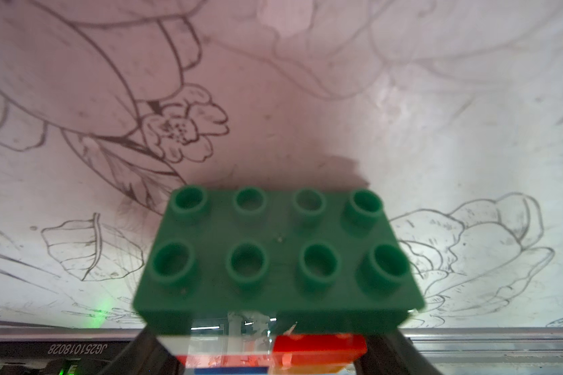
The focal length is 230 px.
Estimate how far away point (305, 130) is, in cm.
6.2
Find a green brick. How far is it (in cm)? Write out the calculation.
Pixel: (330, 287)
Edges: (148, 260), (406, 259)
Size in the image = sqrt((406 - 148)^2 + (260 - 259)^2) = 258 px
Actual size: about 6.3 cm
Depth = focal length * actual size / size in the image = 230 * 6.3 / 258 = 5.6 cm
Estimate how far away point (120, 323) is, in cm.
16.0
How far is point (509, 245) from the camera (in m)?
0.096
